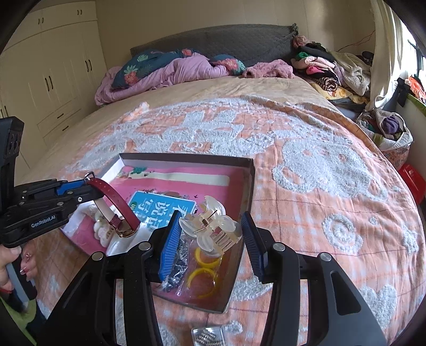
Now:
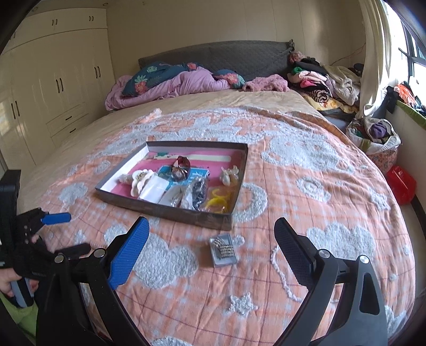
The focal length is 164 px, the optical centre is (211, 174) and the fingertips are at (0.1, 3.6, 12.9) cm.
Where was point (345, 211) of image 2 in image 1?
[377, 265]
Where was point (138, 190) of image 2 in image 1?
[100, 240]
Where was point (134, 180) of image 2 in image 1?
[96, 222]
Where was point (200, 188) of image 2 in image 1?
[179, 252]
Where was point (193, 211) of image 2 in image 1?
[170, 290]
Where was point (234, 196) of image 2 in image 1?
[231, 265]
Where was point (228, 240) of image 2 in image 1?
[218, 335]
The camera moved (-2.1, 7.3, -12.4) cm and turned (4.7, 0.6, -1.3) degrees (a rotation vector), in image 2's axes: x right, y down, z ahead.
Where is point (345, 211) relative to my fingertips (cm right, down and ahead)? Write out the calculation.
In image 1: (377, 265)
Lens distortion: too large to triangulate
Depth ≈ 22.2 cm
Right of the camera ≈ 24.9 cm
Down from the camera ≈ 6.8 cm
Offset = (right, down, depth) − fingertips = (24.9, 6.8, 22.2) − (0.1, 3.6, 12.9) = (24.8, 3.2, 9.3) cm
Is that point where the fingertips would close? no
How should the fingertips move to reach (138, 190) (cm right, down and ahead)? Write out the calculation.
In image 1: (100, 240)
Lens distortion: too large to triangulate
Depth ≈ 30.9 cm
Right of the camera ≈ -15.0 cm
Down from the camera ≈ 3.2 cm
Offset = (right, down, depth) − fingertips = (-15.0, 3.2, 30.9) − (0.1, 3.6, 12.9) = (-15.1, -0.4, 18.0) cm
Is that point where the fingertips would close? no
